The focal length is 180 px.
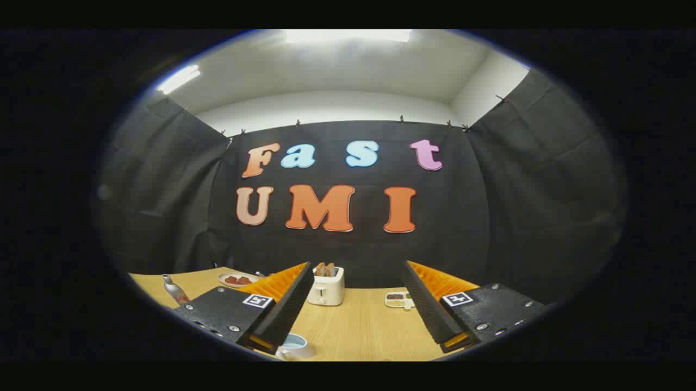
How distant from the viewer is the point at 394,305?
56.8 centimetres

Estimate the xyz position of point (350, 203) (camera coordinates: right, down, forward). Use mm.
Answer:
(-9, 3, 956)

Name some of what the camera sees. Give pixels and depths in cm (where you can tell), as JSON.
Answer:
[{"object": "white cup", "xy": [296, 347]}, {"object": "wooden table", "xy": [359, 326], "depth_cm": 43.3}, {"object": "white toaster", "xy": [326, 286], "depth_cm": 54.8}, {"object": "slim bottle", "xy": [175, 290]}, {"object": "plate", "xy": [237, 280], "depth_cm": 73.0}]

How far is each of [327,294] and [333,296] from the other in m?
0.03

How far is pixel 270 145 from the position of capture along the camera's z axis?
117.5cm

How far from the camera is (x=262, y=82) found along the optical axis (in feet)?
4.16

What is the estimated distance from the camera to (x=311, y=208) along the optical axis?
989 millimetres

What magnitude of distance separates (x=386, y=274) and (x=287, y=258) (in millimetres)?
572

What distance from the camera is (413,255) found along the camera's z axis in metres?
0.85

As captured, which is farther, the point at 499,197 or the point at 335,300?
the point at 499,197

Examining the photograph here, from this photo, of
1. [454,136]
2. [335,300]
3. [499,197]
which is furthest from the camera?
[454,136]

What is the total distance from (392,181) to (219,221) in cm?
131.4

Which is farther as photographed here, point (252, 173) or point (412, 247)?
point (252, 173)

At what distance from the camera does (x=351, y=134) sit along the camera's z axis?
105.3cm

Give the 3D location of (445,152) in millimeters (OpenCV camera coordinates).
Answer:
(580, -359, 966)

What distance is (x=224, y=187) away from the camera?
1181 mm

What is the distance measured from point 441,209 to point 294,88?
1.84 meters

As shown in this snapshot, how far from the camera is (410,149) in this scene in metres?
0.98
